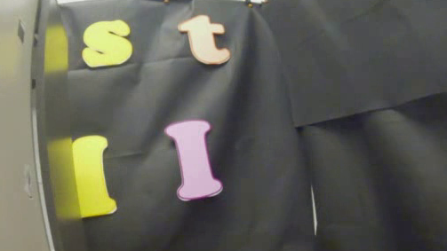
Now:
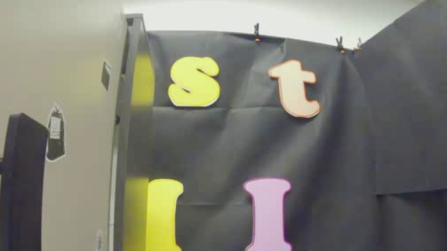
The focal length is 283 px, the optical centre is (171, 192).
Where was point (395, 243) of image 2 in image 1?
[324, 170]
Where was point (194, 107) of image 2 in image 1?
[108, 66]
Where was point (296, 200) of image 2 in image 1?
[218, 139]
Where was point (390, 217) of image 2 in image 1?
[313, 146]
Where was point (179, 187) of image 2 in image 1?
[103, 142]
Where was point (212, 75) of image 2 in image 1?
[124, 36]
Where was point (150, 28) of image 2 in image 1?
[62, 1]
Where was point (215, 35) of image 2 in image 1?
[125, 0]
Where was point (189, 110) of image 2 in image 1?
[104, 69]
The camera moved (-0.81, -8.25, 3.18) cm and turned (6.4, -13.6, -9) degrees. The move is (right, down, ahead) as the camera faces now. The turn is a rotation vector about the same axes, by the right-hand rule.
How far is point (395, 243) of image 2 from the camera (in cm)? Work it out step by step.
In image 1: (324, 170)
Lens distortion: too large to triangulate
Depth by eye ≈ 66.6 cm
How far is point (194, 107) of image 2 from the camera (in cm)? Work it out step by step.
In image 1: (108, 66)
Lens distortion: too large to triangulate
Depth by eye ≈ 94.8 cm
